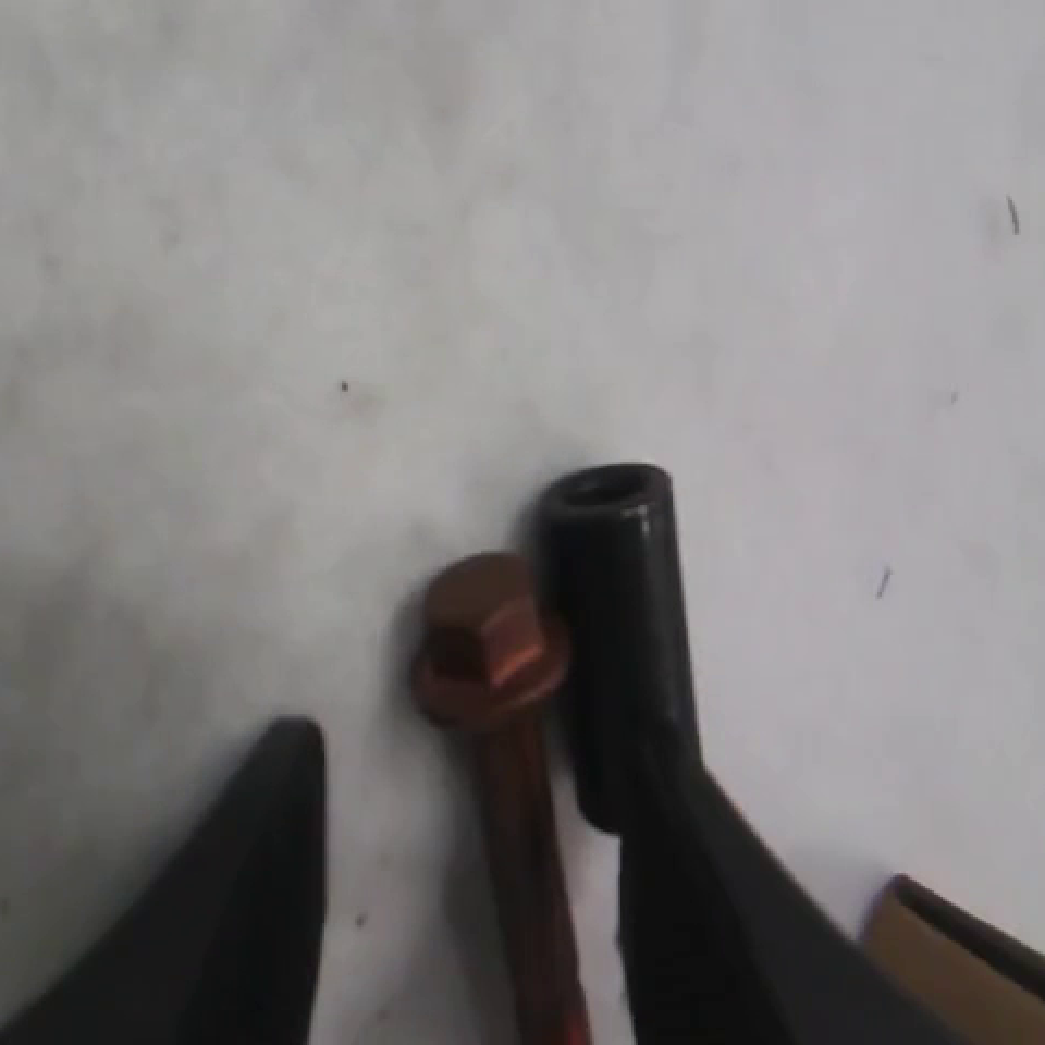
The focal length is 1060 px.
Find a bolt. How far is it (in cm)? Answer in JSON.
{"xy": [493, 658], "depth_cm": 11.4}
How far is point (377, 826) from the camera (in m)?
0.13
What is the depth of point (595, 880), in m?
0.14
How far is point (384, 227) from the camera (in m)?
0.12
